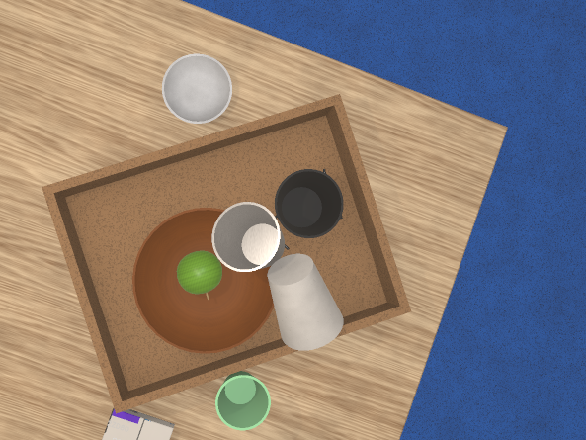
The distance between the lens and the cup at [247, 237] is 97.1 centimeters.
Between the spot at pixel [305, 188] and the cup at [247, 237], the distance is 11.7 centimeters.
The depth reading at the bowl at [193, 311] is 100.6 centimeters.
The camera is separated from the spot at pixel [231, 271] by 101.5 centimeters.
